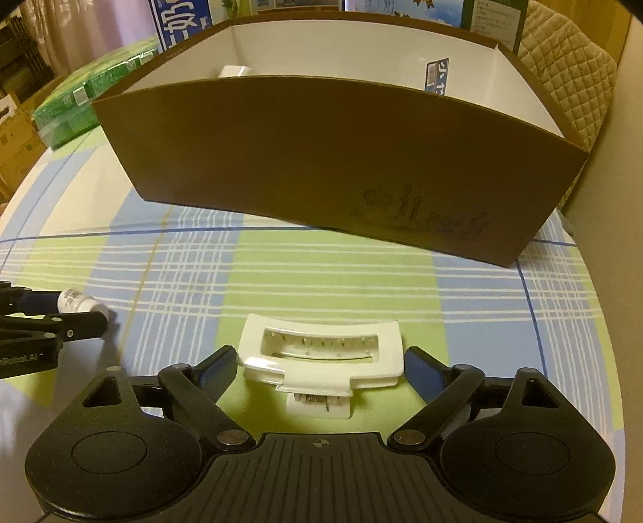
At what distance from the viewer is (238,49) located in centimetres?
29.2

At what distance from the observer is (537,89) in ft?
0.472

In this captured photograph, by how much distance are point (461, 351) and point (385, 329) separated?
6.3 centimetres

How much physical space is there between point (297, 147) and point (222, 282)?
3.93 inches

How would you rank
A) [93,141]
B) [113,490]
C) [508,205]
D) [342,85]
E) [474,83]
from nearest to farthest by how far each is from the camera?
[113,490], [342,85], [508,205], [474,83], [93,141]

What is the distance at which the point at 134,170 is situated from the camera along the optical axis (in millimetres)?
205

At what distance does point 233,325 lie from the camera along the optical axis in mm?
178

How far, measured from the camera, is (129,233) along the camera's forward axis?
0.733ft

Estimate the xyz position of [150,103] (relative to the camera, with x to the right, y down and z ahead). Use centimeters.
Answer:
(-10.6, -11.0, 14.2)

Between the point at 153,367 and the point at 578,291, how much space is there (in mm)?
318

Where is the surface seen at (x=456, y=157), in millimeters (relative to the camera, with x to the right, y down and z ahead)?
(69, -61, 132)

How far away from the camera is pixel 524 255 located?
196 mm

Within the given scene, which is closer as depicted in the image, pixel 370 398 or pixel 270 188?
pixel 370 398

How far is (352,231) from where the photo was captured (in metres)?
0.207

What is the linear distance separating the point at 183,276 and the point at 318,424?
13.5cm

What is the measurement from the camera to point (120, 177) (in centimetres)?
26.7

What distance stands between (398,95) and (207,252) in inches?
6.40

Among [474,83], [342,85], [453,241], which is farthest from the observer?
[474,83]

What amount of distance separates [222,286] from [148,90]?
0.139m

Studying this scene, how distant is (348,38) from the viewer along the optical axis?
0.259 meters

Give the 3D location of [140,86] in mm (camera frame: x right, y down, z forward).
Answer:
(-154, -165, 184)

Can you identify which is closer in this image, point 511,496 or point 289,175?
point 511,496

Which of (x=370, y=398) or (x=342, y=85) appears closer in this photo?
(x=342, y=85)
